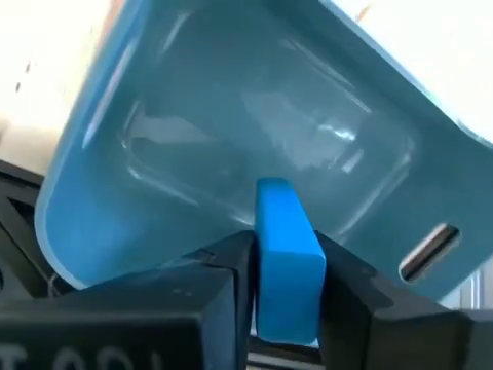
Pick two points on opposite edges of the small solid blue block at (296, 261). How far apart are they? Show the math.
True size: about 1.5 cm
Endpoints: (260, 261), (325, 261)
Apparent size = 325 - 260 = 65 px
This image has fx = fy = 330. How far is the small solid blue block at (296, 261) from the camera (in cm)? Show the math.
Distance = focal length * true size / apparent size = 330 * 1.5 / 65 = 7.6 cm
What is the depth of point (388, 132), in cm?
15.3
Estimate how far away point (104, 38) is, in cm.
11.5
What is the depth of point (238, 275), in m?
0.07
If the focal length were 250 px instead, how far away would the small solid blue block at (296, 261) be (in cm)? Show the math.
Distance = focal length * true size / apparent size = 250 * 1.5 / 65 = 5.8 cm
